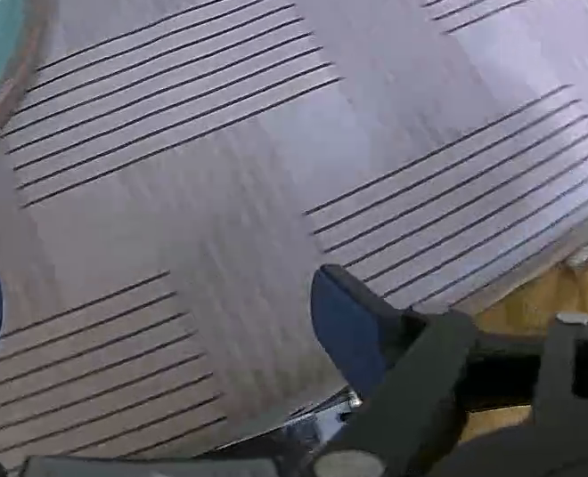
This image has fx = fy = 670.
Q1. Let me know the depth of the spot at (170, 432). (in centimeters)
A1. Somewhere near 28.6 cm.

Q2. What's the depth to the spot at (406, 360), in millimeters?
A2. Looks like 90 mm.

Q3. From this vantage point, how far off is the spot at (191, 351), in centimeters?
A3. Roughly 29.9 cm from the viewpoint.

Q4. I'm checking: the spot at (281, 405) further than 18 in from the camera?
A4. No.

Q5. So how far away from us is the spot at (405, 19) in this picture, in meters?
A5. 0.370 m, roughly.

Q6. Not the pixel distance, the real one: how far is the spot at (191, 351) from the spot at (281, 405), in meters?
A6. The distance is about 0.048 m.

